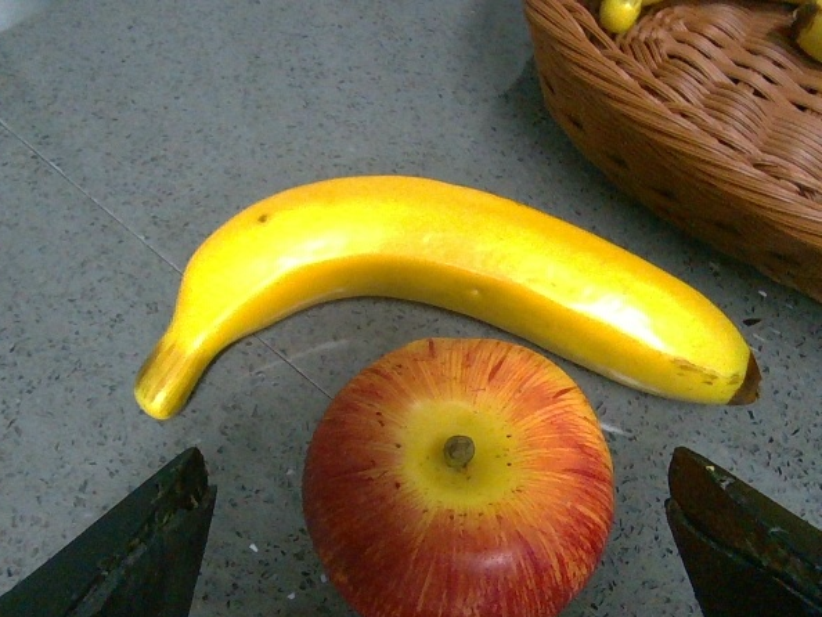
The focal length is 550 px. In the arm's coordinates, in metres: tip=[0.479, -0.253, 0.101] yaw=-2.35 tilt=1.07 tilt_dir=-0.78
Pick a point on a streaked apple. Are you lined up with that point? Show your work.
Streaked apple: pixel (457, 491)
Going straight down, the gripper lands at: (424, 465)
Offset right in the image ≈ 0.006 m
Offset up in the image ≈ -0.006 m
Image right, in the arm's axes = (cos(yaw), sin(yaw)) = (cos(-2.35), sin(-2.35)) = (-0.703, -0.711)
Image up, in the arm's axes = (-sin(yaw), cos(yaw)) = (0.711, -0.703)
Move = offset right × image right + offset up × image up = 0.006 × (-0.703, -0.711) + (-0.006) × (0.711, -0.703) = (-0.008, 0.000) m
New position = tip + move = (0.479, -0.253) + (-0.008, 0.000) = (0.471, -0.253) m
Length of the move = √((-0.008)² + 0.000²) = 0.008 m
Lined up (within 0.02 m)? 0.008 < 0.02, so yes
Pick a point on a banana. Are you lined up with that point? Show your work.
Banana: pixel (462, 285)
Going straight down, the gripper lands at: (424, 465)
Offset right in the image ≈ 0.017 m
Offset up in the image ≈ 0.072 m
Image right, in the arm's axes = (cos(yaw), sin(yaw)) = (cos(-2.35), sin(-2.35)) = (-0.703, -0.711)
Image up, in the arm's axes = (-sin(yaw), cos(yaw)) = (0.711, -0.703)
Move = offset right × image right + offset up × image up = 0.017 × (-0.703, -0.711) + 0.072 × (0.711, -0.703) = (0.039, -0.063) m
New position = tip + move = (0.479, -0.253) + (0.039, -0.063) = (0.518, -0.316) m
Length of the move = √(0.039² + (-0.063)²) = 0.074 m
Lined up (within 0.02 m)? 0.074 ≥ 0.02, so no
